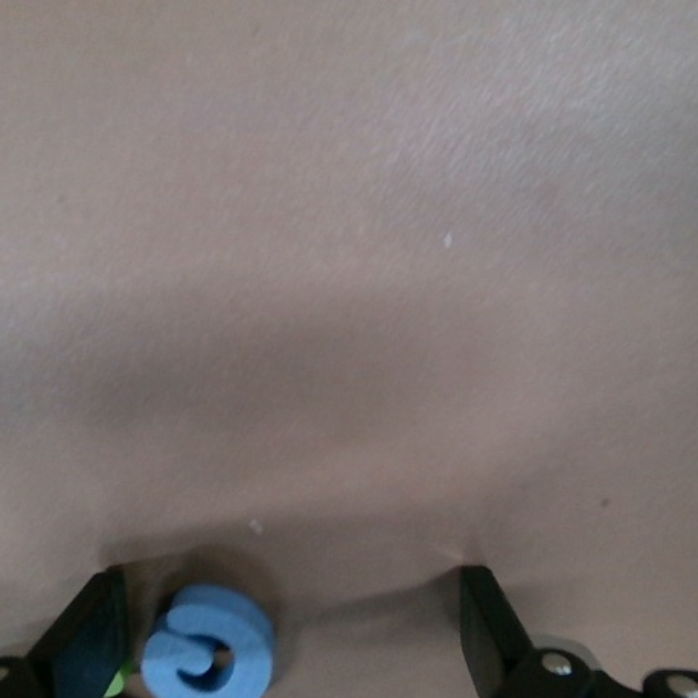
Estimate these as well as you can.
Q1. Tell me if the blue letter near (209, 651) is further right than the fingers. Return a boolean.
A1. False

